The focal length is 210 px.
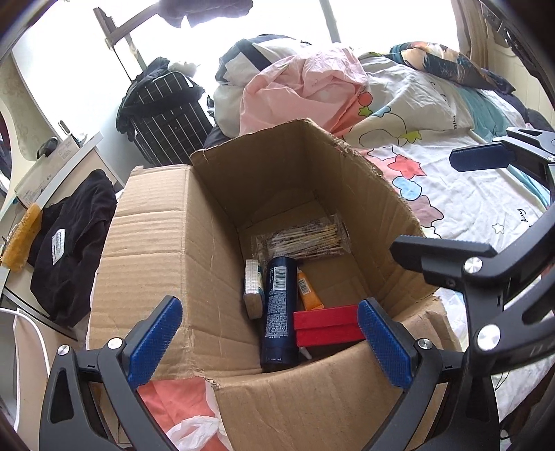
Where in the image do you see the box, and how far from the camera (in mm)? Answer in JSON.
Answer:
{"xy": [153, 243], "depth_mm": 160}

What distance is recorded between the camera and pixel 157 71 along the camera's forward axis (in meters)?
0.579

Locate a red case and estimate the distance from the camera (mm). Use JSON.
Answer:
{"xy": [326, 326], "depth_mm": 180}

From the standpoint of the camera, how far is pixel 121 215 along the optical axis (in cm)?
17.2

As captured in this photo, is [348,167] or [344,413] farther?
[348,167]

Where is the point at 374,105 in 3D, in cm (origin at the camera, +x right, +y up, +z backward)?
(26.4, 33.3, -41.3)

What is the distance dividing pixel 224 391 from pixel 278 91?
1.638 feet

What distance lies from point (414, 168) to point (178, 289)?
17.98 inches

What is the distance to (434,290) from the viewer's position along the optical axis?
0.349ft

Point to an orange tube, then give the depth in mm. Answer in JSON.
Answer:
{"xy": [309, 293], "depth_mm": 259}

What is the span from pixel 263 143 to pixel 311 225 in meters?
0.137

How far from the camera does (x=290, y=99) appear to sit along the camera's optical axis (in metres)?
0.391

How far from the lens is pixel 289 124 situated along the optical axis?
0.795ft

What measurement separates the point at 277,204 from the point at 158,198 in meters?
0.185

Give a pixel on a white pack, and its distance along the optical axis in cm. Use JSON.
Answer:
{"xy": [252, 288], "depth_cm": 23.1}

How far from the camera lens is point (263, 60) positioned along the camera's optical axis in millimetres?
399

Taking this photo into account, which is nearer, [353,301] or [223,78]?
[353,301]

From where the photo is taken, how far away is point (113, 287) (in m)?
0.128

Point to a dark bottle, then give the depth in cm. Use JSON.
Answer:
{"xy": [280, 312], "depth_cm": 22.5}

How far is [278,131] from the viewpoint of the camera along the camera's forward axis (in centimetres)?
24.8

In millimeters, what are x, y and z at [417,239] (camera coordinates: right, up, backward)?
(64, -1, -76)
